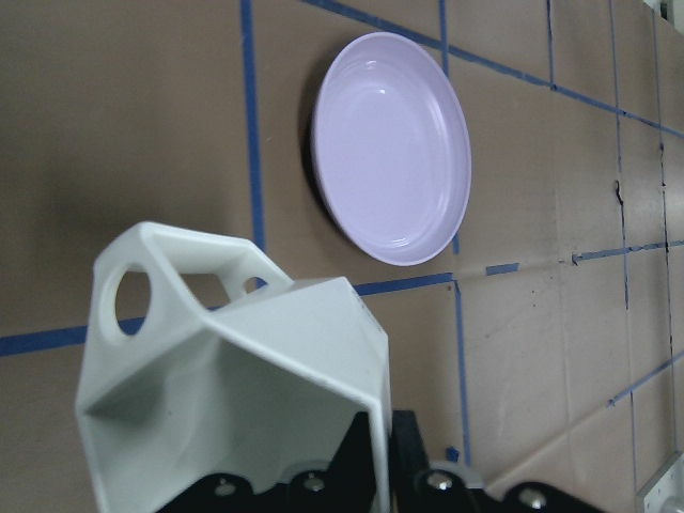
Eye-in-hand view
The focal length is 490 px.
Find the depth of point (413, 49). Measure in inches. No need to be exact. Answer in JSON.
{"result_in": 18}

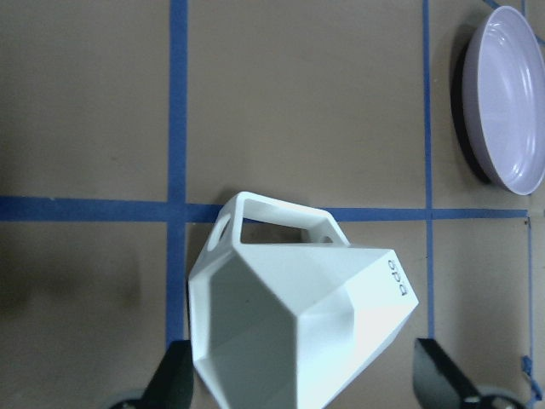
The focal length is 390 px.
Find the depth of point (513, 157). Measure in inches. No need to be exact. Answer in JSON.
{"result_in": 18}

